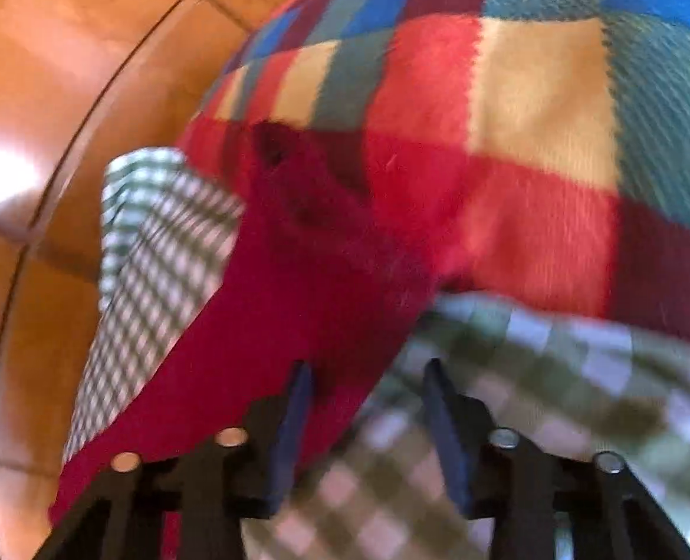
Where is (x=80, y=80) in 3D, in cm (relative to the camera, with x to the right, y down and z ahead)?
(-33.6, -24.8, 31.3)

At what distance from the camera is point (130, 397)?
24.5 cm

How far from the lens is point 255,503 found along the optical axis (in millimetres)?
62

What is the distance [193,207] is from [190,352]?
136mm

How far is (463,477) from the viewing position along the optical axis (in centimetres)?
6.4

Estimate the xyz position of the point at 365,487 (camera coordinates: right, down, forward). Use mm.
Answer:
(6, 71, 109)

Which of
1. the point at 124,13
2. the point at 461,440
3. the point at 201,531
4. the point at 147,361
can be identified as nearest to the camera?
the point at 201,531

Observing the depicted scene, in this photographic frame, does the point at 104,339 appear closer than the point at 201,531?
No

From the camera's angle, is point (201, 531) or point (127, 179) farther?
point (127, 179)

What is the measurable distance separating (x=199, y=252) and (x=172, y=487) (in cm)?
19.5

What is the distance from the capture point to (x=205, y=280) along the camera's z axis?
21.7cm

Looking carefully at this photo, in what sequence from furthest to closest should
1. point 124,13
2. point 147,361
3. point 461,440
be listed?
1. point 124,13
2. point 147,361
3. point 461,440

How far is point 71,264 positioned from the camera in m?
0.398

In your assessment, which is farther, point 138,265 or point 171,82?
point 171,82

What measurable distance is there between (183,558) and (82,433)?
402mm

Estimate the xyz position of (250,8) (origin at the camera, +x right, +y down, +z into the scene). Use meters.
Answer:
(-0.144, -0.399, 0.412)

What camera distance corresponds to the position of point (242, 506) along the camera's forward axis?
6.3 centimetres

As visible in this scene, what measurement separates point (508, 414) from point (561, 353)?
0.023 metres

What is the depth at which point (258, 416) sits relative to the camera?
3.46 inches

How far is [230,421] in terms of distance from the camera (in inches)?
6.19

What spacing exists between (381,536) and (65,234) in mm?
503

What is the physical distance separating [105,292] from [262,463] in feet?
1.323

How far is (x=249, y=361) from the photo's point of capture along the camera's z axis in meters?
0.159
